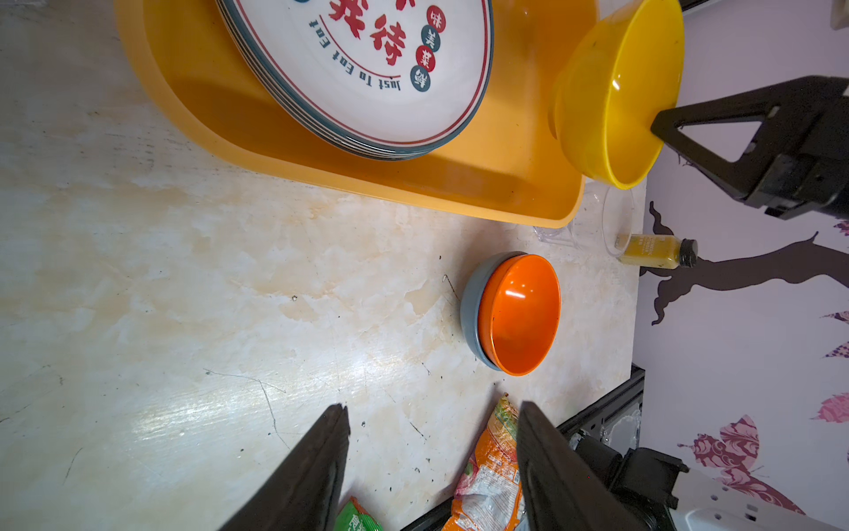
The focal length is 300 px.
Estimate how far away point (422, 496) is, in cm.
31.1
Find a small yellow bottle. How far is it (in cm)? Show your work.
Pixel: (661, 251)
Opposite edges: (657, 267), (659, 235)
Size in pixels = sqrt((659 - 657)**2 + (267 - 235)**2) = 32 px
Physical size ~ 5.1 cm
Distance from the camera = focal length * physical size / size in pixels = 300 * 5.1 / 32 = 47.8 cm
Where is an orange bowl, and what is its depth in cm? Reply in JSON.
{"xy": [520, 303], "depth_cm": 34.3}
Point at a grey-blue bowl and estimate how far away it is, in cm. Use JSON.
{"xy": [473, 294], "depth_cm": 28.6}
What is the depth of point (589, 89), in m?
0.18
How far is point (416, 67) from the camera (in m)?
0.23
